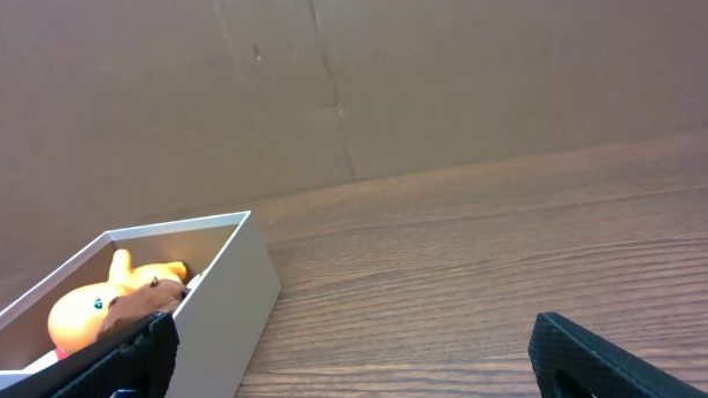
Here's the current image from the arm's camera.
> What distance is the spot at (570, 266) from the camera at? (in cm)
About 35.5 cm.
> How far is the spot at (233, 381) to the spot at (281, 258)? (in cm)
About 18.8 cm.
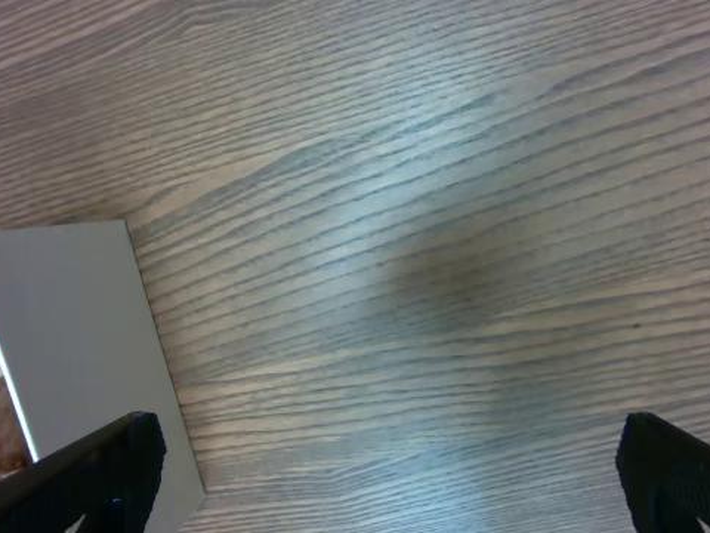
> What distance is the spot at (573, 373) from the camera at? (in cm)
About 26.7 cm.
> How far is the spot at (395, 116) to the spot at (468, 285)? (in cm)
About 10.2 cm.
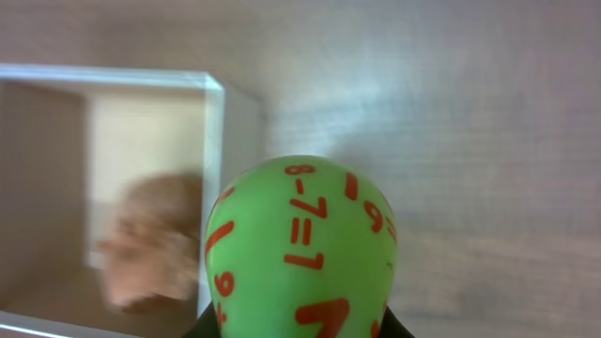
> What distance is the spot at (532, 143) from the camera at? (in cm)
About 25.5 cm.
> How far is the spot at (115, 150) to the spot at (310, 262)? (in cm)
About 31.6 cm.
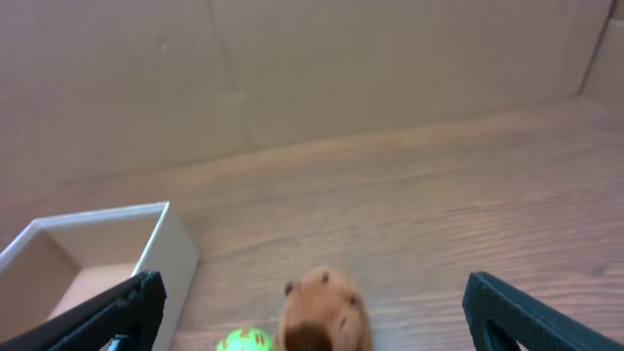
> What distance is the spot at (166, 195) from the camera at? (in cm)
About 58.1 cm.
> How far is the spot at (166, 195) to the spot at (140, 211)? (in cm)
About 19.2 cm.
